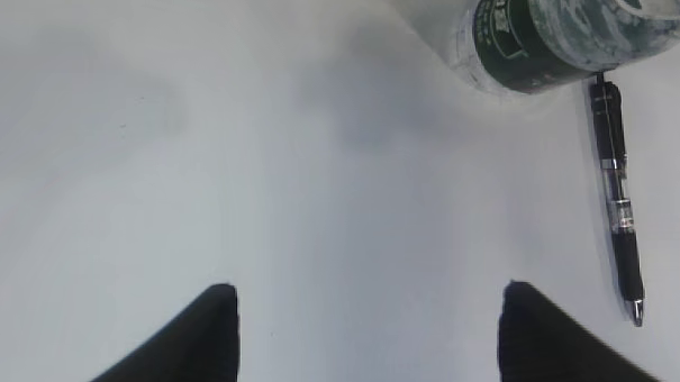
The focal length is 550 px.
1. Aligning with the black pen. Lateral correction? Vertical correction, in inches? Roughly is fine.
right 5 inches, then up 0 inches
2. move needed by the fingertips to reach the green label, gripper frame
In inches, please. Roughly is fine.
right 2 inches, then up 2 inches, then forward 5 inches
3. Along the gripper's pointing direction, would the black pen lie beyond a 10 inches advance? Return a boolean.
false
